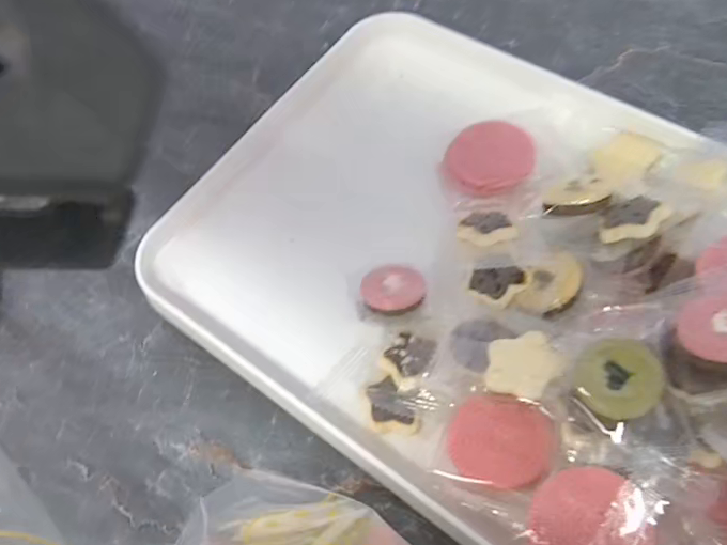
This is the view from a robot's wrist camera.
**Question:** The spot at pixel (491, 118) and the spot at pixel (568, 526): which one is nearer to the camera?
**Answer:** It's the spot at pixel (568, 526).

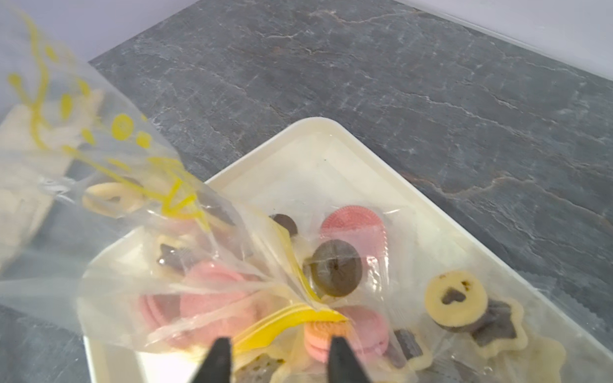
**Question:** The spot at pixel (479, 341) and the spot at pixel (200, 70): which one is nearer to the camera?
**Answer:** It's the spot at pixel (479, 341).

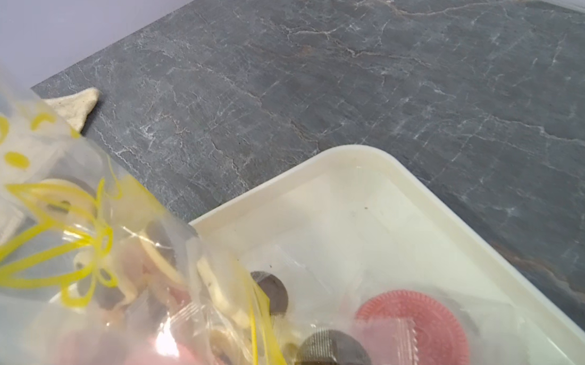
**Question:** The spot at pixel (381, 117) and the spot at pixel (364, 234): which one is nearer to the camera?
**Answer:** It's the spot at pixel (364, 234).

